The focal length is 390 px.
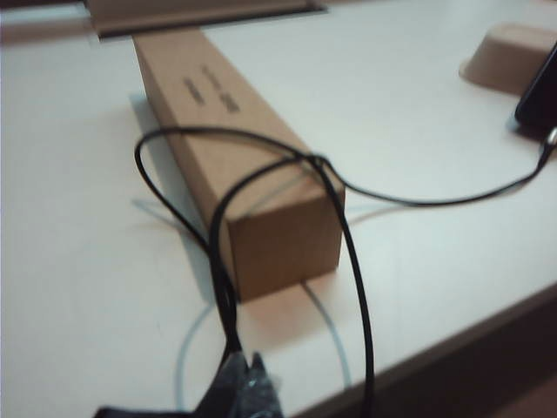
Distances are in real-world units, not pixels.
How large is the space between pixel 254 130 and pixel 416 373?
0.173 m

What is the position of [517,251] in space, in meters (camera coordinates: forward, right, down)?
(0.266, 0.155, 0.028)

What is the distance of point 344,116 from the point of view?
0.406 meters

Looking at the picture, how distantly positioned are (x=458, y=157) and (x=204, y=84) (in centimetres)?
22.5

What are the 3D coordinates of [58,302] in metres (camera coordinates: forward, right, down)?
(0.230, -0.132, 0.054)

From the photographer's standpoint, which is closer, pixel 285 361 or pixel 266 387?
pixel 266 387

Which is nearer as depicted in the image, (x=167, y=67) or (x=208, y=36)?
(x=167, y=67)

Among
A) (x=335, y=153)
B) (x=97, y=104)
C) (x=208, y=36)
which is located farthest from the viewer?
(x=208, y=36)

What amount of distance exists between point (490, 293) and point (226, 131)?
18.8cm

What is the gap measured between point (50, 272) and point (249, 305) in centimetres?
12.7

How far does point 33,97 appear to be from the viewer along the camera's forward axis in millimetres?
428

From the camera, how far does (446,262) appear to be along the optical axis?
25.7 cm

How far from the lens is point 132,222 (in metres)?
0.282

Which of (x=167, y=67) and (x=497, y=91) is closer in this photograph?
(x=167, y=67)

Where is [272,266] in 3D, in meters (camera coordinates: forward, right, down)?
(0.222, -0.007, 0.032)

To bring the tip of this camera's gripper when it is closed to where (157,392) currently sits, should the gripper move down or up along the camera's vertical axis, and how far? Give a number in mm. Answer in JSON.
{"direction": "down", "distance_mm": 50}

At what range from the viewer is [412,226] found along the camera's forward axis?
282 millimetres

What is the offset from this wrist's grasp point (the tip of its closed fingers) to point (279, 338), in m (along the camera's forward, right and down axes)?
(0.119, 0.006, 0.032)

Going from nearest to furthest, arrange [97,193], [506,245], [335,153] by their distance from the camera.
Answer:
[506,245] → [97,193] → [335,153]

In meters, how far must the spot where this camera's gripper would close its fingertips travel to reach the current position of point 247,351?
0.120

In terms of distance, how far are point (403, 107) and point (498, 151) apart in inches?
4.25

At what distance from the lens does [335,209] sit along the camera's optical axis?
0.214 metres

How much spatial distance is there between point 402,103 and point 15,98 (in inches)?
16.46

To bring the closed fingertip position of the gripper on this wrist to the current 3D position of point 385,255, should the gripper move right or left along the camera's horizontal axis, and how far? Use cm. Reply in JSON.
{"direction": "right", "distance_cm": 7.5}

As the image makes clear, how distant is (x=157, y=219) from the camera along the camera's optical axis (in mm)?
285

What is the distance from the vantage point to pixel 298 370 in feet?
0.661

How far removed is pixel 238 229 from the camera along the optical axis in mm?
194
